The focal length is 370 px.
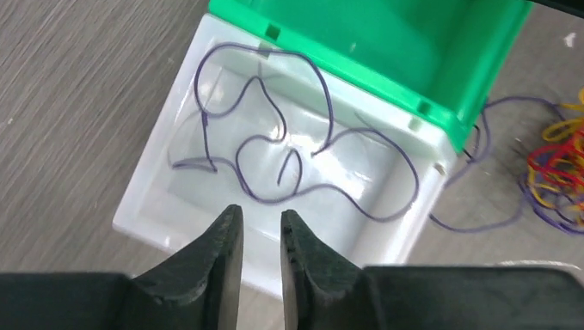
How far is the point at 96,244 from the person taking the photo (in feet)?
0.85

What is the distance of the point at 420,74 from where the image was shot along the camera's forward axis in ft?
0.92

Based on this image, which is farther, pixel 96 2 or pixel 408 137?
pixel 96 2

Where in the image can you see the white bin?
(151,219)

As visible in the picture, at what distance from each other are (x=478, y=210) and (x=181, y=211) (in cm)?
22.8

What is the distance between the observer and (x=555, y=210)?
30.7cm

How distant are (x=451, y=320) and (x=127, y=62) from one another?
0.27 metres

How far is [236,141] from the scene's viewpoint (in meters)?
0.27

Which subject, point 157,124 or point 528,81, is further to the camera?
point 528,81

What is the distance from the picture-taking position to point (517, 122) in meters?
0.29

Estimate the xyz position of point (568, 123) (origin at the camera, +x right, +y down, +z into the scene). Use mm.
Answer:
(203, -31, 287)

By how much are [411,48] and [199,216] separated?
0.20 m

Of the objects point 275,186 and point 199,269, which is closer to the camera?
point 199,269

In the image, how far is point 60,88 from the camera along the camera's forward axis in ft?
0.81

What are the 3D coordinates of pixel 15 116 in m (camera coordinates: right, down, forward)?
(-0.193, -0.034, 0.245)

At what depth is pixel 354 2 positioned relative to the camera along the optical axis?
0.27 metres

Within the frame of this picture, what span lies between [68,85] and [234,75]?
0.382ft

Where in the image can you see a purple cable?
[292,53]

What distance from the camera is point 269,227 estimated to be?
27.5cm
